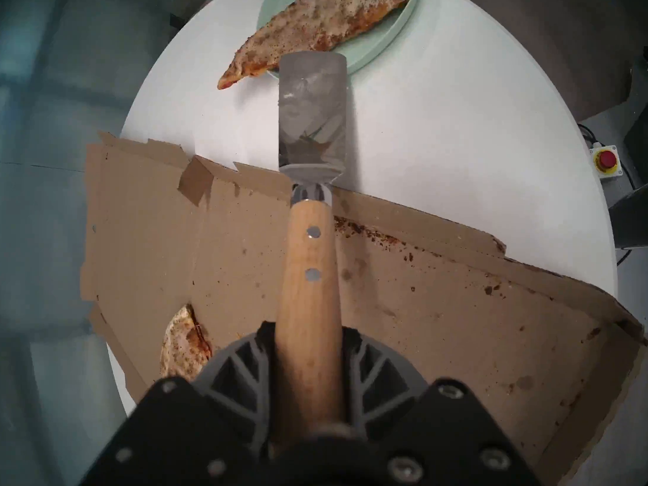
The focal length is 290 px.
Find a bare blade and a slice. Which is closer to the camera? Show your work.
Bare blade: pixel (311, 77), depth ≈ 20.9 cm
Slice: pixel (185, 349), depth ≈ 37.6 cm
Depths: 20.9 < 37.6
Closer to the camera: bare blade
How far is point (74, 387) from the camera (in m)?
0.64
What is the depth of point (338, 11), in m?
0.23
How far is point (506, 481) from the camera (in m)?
0.05
